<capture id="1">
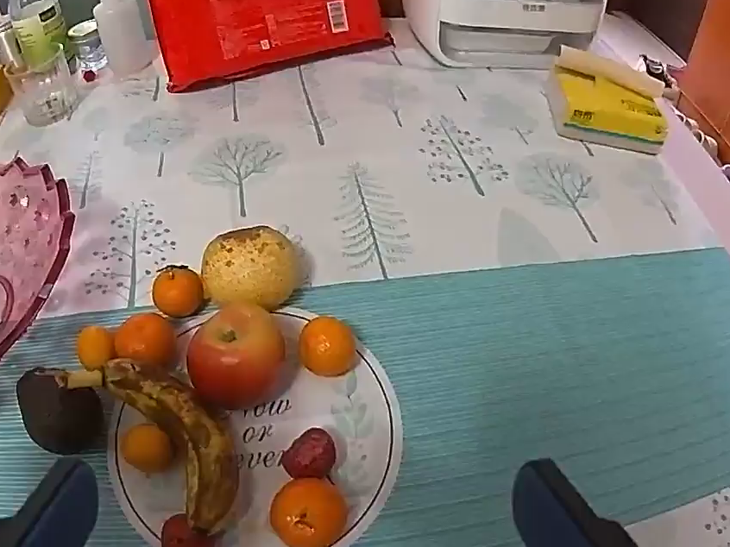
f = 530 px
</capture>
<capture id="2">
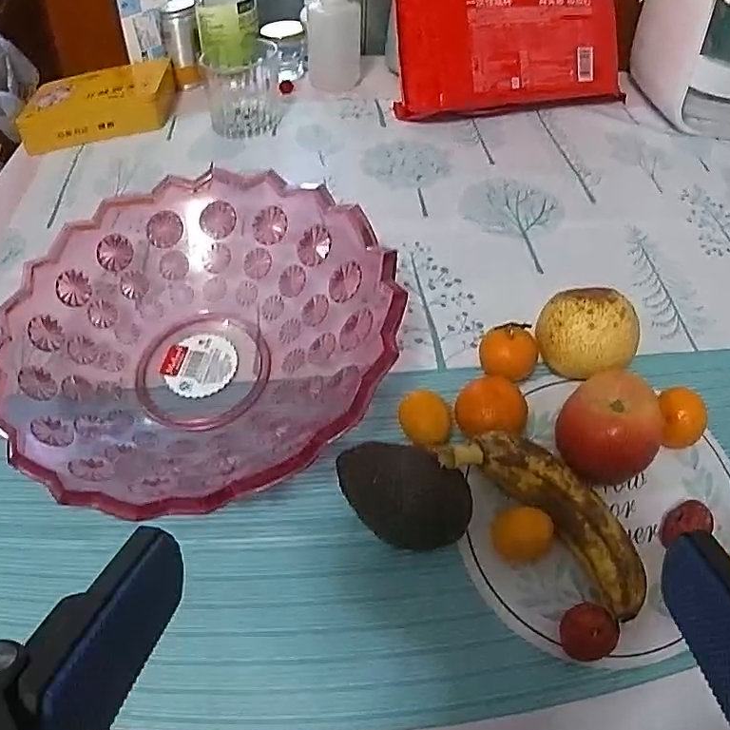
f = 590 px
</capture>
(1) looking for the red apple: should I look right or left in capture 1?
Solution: left
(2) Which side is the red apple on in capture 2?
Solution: right
